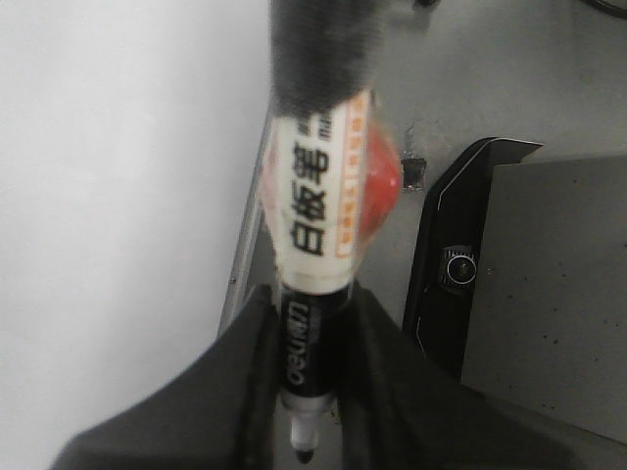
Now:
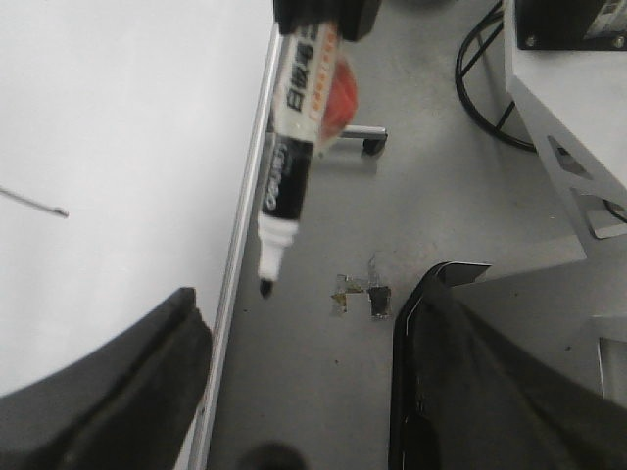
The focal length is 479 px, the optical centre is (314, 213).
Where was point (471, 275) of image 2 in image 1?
[519, 154]
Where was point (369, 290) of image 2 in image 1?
[403, 161]
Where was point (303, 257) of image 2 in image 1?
hidden
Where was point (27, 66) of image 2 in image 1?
out of view
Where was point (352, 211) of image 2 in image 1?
[395, 71]
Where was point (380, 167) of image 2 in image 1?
[433, 22]
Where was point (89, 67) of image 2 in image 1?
out of view
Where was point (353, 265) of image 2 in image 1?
[389, 133]
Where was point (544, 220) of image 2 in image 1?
[609, 99]
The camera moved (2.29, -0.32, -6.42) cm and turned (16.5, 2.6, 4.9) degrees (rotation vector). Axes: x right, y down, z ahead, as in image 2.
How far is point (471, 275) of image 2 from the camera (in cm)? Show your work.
Match in image 1: (519, 154)
Lens distortion: small
Corrected for the turn = (519, 154) rotated by (-16.5, -2.6, -4.9) degrees = (494, 276)
Disparity in x = 494 - 471 = 23 px
Pixels from centre = 494 - 314 = 180 px
Depth = (focal length * move right - pixels from centre * move ahead) / disparity = (479 * 2.29 - 180 * (-6.42)) / 23 = (1096.91 - (-1155.6)) / 23 = 2252.51 / 23 = 97.9 cm
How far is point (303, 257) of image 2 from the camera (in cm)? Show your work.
Match in image 1: hidden, so can't triangulate
Depth: about 116.8 cm
